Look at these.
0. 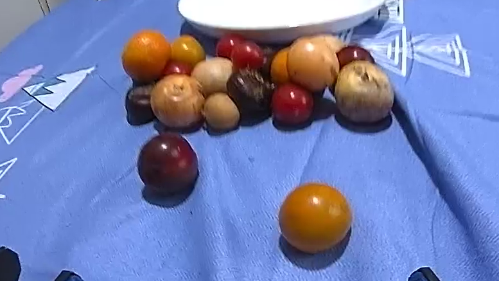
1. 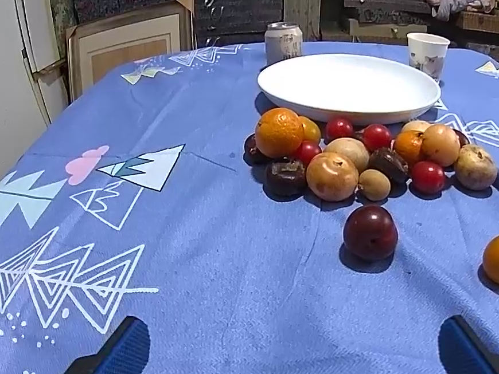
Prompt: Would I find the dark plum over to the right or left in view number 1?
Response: Right.

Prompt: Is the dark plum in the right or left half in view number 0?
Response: Left.

